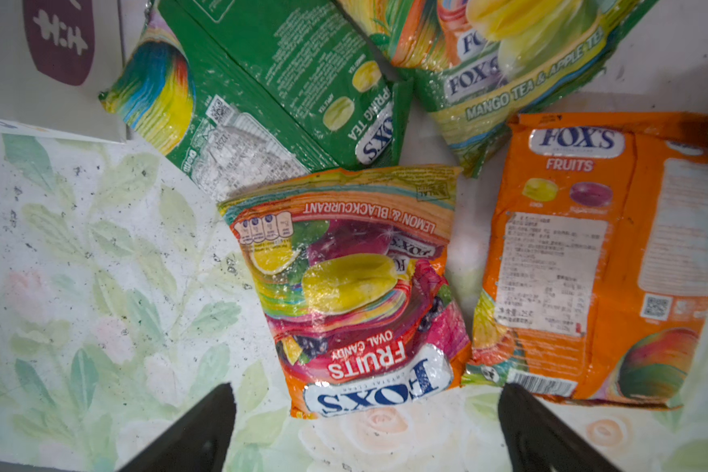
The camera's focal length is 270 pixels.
Estimate the left/right move needed to align the gripper with the green packet at (264,100). Measure in centimetres. Roughly is fine. Digits only. Use signs: + is right. -> -5
Before approaching the yellow-green mango tea packet at (504,58), how far must I move horizontally and vertically to be lined up? Measure in centimetres. Roughly is fine. Digits only. Positive means right and down. -> (6, -10)
To get the tool pointing straight at the orange packet at (595,256), which way do I go and by how much? Measure in centimetres. Roughly is fine. Digits only. Positive means right and down. -> (11, -2)
Ignoring left-right and up-down, how far ahead of the fingers along the gripper's pointing direction is the orange packet at (595,256)? Measure in centimetres. Roughly is fine. Digits only. -> 6
